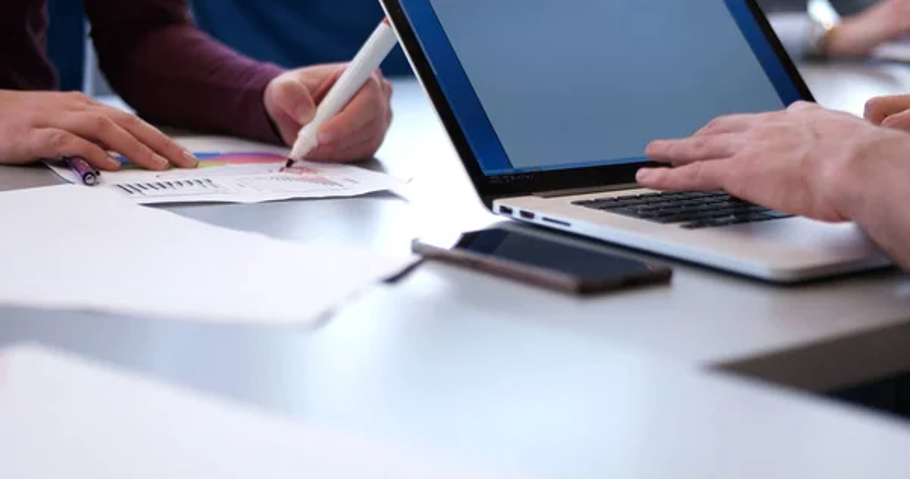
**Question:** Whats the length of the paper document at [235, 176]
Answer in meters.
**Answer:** 0.26 m or so.

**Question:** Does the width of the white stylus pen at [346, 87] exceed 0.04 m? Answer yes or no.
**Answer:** No.

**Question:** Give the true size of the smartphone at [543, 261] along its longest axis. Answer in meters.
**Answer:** close to 0.15 m

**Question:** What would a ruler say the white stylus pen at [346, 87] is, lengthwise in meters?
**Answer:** Maybe 0.13 m.

